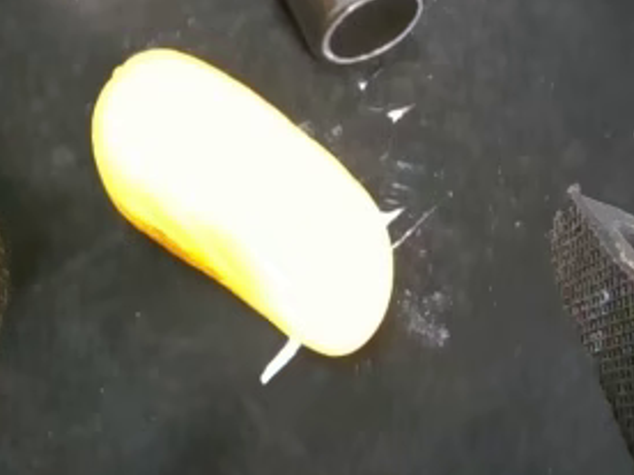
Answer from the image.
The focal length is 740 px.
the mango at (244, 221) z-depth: 22.9 cm
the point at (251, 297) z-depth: 24.3 cm
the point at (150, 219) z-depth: 23.6 cm
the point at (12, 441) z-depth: 22.4 cm
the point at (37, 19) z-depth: 26.6 cm
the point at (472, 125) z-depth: 32.8 cm
